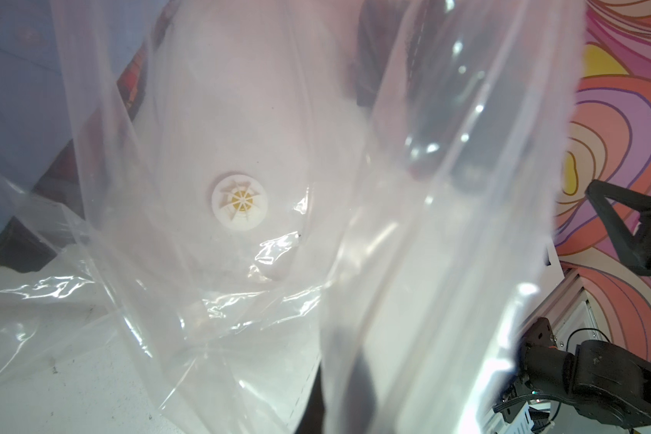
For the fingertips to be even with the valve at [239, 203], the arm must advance 18 cm.
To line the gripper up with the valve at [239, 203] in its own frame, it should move 10 cm to the left and 4 cm down.
